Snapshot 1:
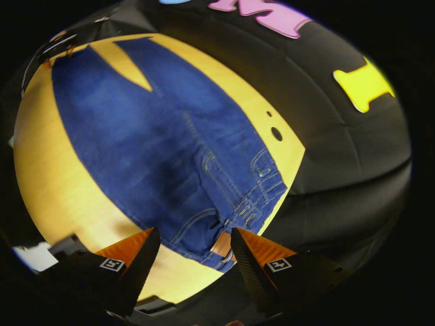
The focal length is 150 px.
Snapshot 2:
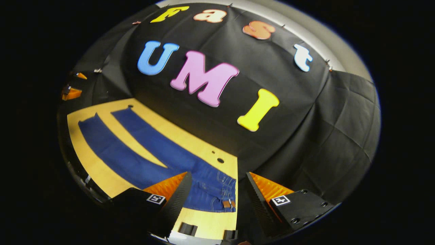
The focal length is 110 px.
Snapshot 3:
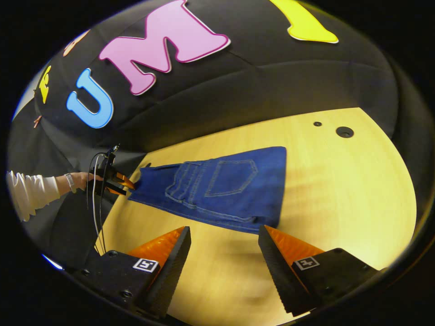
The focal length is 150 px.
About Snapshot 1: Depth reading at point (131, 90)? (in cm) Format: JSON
{"answer_cm": 21.0}
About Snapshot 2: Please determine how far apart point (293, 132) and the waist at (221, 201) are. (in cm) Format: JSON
{"answer_cm": 69.7}
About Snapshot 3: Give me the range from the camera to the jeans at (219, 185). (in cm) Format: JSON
{"answer_cm": 36.8}
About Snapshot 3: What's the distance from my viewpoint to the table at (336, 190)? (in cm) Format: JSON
{"answer_cm": 21.9}
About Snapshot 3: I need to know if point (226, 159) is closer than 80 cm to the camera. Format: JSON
{"answer": true}
